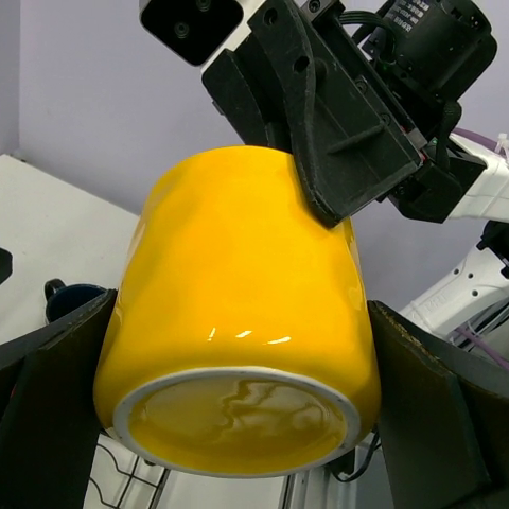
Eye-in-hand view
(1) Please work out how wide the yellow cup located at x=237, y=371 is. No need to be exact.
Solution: Around 0.07 metres.
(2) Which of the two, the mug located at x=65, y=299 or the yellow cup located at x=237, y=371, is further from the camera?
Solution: The mug.
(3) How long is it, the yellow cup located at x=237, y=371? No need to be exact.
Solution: Around 0.11 metres.
